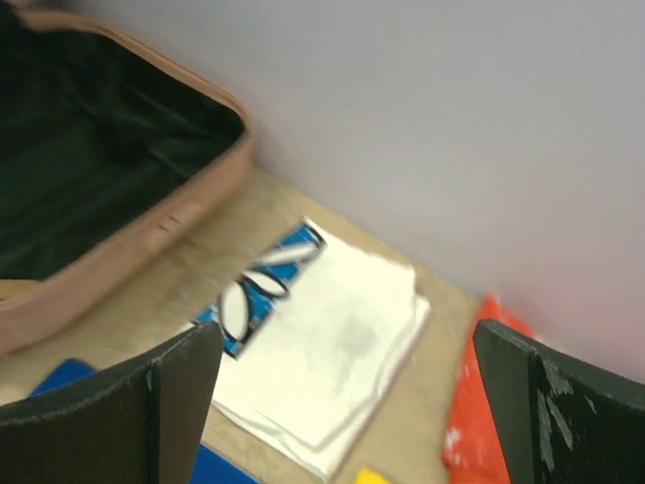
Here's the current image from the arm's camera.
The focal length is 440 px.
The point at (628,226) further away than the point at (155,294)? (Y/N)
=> N
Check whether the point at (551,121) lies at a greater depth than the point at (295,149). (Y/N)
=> N
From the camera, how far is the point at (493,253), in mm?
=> About 570 mm
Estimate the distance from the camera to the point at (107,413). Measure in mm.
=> About 79 mm
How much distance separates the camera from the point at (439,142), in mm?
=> About 509 mm
